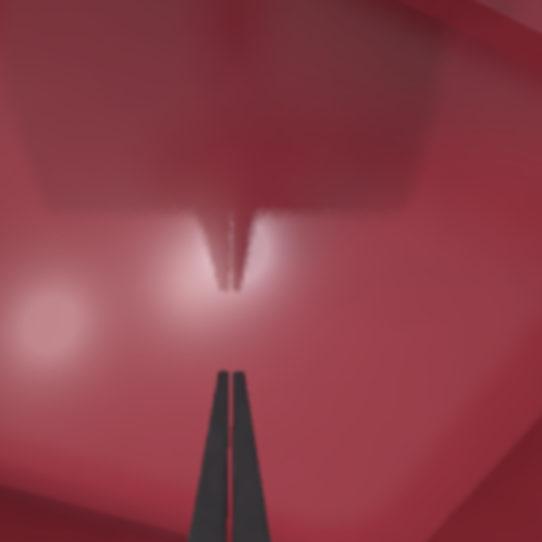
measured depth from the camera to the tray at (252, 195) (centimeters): 15.9
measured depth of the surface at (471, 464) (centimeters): 20.6
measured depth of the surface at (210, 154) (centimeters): 15.4
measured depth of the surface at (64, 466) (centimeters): 19.4
